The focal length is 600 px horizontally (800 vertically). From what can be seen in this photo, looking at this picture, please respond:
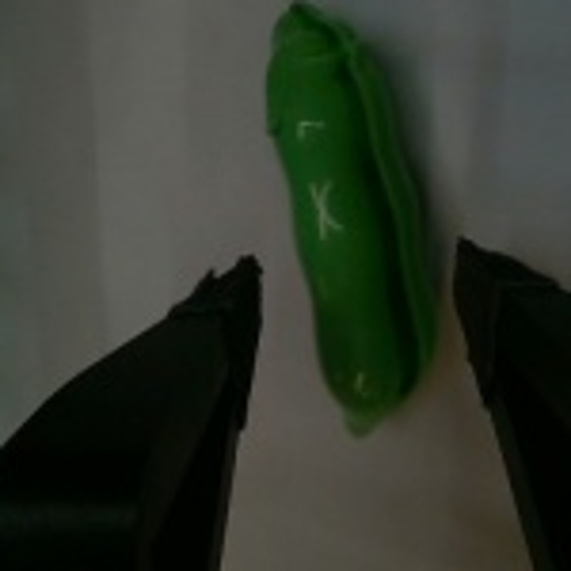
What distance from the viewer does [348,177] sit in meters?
0.135

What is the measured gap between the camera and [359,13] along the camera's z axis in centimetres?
15.2

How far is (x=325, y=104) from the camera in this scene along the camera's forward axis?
0.438 ft

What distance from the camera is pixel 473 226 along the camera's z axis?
0.495 feet

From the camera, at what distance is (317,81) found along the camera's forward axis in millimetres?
133
